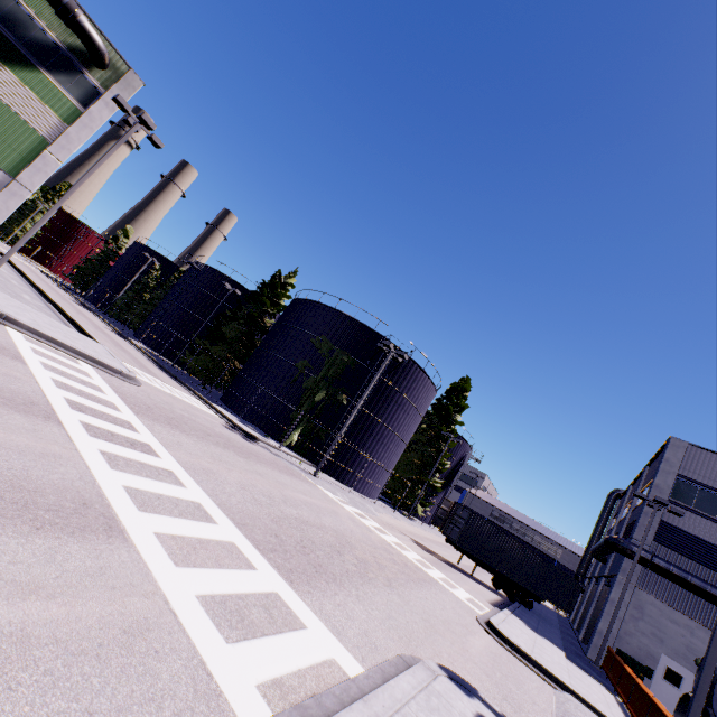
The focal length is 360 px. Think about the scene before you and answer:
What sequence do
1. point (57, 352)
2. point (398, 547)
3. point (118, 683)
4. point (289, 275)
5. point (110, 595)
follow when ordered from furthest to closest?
point (289, 275) > point (398, 547) > point (57, 352) > point (110, 595) > point (118, 683)

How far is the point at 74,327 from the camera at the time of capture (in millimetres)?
21625

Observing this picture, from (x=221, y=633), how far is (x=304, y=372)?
25.9 metres

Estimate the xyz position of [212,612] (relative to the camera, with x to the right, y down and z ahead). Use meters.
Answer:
(-1.92, 3.33, 4.70)

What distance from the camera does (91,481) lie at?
595 centimetres

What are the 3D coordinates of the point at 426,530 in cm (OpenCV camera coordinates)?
(739, 1874, 3906)

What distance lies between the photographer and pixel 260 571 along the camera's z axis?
6.58m

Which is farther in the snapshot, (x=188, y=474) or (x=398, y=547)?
(x=398, y=547)

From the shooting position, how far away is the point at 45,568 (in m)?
3.73

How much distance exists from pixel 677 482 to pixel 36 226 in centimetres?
3835

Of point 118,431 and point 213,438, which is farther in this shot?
point 213,438

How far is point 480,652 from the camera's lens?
10.0m

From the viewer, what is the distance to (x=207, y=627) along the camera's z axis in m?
4.38

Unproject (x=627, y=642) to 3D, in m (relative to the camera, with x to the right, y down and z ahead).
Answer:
(15.78, 16.64, 21.00)

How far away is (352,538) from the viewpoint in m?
13.7

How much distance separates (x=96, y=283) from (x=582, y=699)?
70329mm

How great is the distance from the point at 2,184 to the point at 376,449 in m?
30.2

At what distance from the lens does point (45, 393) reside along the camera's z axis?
838 cm

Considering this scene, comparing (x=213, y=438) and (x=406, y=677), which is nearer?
(x=406, y=677)

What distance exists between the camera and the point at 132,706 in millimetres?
2971

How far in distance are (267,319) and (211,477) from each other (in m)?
33.8

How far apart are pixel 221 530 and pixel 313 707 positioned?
3.90 m

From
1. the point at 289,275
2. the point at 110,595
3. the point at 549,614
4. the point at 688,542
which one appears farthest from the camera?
the point at 289,275
